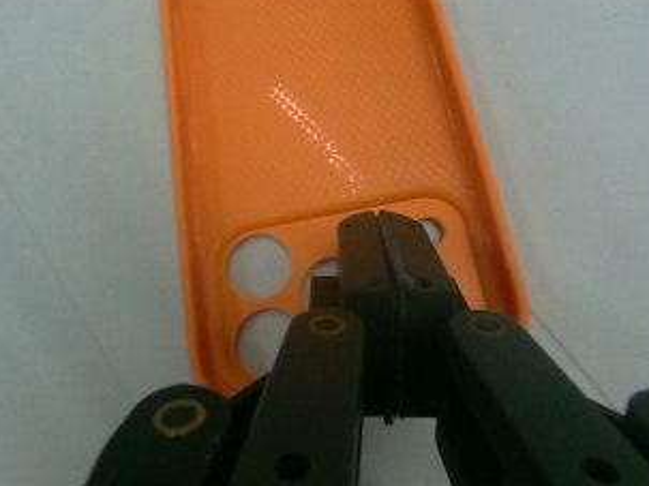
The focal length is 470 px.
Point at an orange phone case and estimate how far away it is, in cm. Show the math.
Position in the image: (322, 120)
Endpoints: (176, 188), (473, 116)
Apparent size = √((473 - 176)² + (188 - 116)²) = 306 px
Physical size ≈ 8.0 cm
Distance = focal length × physical size / apparent size = 470 × 8.0 / 306 = 12.3 cm
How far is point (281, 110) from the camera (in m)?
0.128
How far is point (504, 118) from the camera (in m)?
0.124
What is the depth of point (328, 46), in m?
0.132
